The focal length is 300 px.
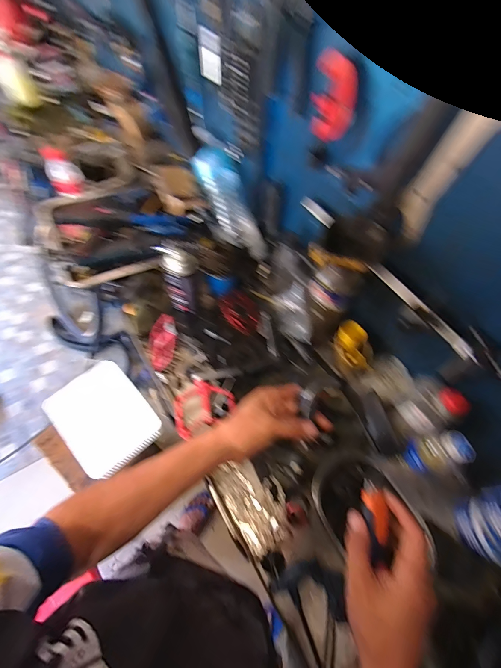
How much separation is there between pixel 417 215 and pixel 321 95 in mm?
224

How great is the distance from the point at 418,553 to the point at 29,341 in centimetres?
194.6

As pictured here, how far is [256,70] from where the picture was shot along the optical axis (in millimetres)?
555

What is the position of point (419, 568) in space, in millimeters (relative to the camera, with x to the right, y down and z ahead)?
(166, 231, 294)

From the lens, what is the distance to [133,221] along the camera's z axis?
2.439 ft

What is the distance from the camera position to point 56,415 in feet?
3.233

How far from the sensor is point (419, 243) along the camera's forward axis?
0.439 meters

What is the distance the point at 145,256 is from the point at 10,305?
1503mm

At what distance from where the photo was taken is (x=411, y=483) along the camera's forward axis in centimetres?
61.4

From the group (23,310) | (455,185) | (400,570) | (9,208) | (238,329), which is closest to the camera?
(400,570)

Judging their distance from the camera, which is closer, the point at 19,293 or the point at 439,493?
the point at 439,493

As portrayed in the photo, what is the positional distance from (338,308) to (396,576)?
1.249 feet

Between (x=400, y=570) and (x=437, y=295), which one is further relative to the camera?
(x=437, y=295)

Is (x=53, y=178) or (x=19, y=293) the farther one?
(x=19, y=293)

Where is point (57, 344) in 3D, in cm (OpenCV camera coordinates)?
(-105.2, 5.9, 163.3)

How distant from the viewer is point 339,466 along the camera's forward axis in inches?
23.62

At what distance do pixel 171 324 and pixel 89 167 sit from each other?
774 mm

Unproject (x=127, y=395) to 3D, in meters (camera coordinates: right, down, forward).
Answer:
(-0.447, 0.225, 1.091)

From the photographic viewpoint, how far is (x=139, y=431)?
43.19 inches

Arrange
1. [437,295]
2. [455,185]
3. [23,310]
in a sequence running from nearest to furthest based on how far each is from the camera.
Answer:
[455,185] → [437,295] → [23,310]

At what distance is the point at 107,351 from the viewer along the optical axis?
1617 millimetres

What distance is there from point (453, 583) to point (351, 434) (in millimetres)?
259

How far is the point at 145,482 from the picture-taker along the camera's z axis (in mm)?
370
